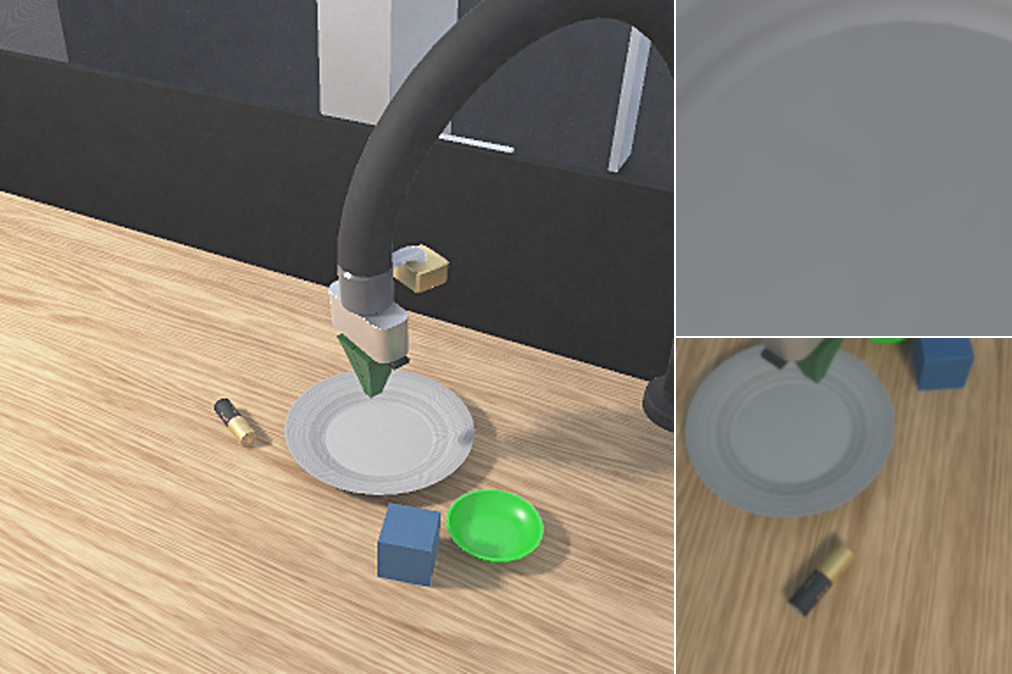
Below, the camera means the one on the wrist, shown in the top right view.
sensor-to-plate at [902, 197] distance	20.7 cm
Euclidean the plate at [902, 197]–the surface at [974, 59]	3.4 cm
the surface at [974, 155] depth (from camera)	20.5 cm
